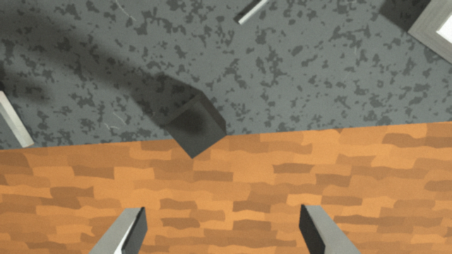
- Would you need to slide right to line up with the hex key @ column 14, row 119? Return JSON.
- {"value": false}
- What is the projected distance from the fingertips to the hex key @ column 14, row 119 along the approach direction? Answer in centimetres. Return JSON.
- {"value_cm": 7.0}
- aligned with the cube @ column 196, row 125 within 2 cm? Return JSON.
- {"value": false}
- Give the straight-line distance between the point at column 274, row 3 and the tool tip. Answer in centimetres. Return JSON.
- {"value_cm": 12.5}
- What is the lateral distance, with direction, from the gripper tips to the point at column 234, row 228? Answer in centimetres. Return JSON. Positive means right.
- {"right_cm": 1.0}
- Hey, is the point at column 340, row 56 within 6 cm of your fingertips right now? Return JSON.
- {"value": false}
